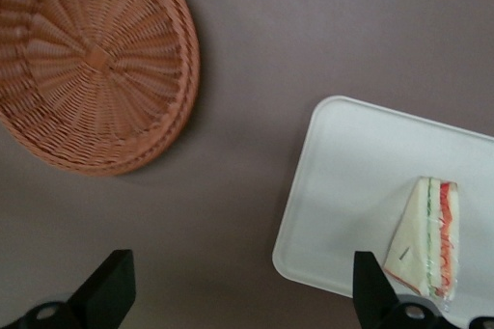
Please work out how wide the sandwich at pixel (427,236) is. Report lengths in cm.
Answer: 8.0
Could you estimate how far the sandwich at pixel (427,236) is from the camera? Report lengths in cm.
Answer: 43.5
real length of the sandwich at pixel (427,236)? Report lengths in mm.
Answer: 143
